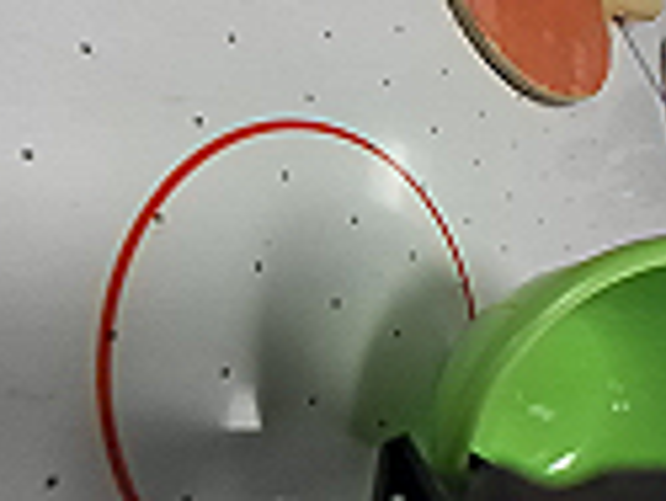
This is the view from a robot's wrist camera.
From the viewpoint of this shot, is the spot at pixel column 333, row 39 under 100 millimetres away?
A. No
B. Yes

A

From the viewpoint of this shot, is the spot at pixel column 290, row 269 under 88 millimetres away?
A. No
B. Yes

A

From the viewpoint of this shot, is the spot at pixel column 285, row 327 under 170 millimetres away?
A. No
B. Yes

B

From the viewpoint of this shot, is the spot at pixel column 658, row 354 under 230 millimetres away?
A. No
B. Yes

B

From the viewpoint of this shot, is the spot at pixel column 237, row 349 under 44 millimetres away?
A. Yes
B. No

B

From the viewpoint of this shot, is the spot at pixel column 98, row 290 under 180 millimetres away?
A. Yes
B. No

A

